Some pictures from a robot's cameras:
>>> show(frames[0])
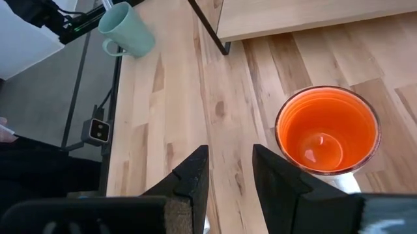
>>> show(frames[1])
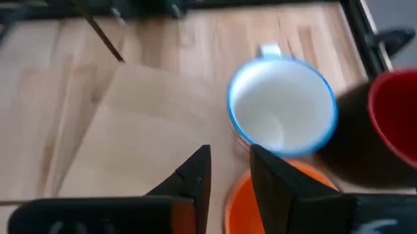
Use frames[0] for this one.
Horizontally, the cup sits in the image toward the left.
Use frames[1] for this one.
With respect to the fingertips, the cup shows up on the right side of the frame.
